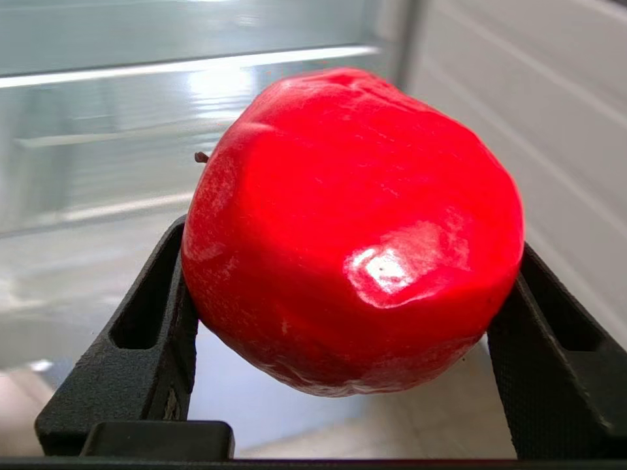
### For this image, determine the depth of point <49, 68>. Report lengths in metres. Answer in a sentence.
In camera coordinates, point <49, 68> has a depth of 0.446 metres.

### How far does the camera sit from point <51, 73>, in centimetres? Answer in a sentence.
The z-distance from the camera to point <51, 73> is 45.0 centimetres.

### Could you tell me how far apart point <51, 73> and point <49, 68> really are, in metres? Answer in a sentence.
From point <51, 73> to point <49, 68> it is 0.005 metres.

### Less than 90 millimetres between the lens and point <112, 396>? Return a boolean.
true

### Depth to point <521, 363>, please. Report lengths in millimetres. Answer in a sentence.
In this image, the depth of point <521, 363> is roughly 88 millimetres.

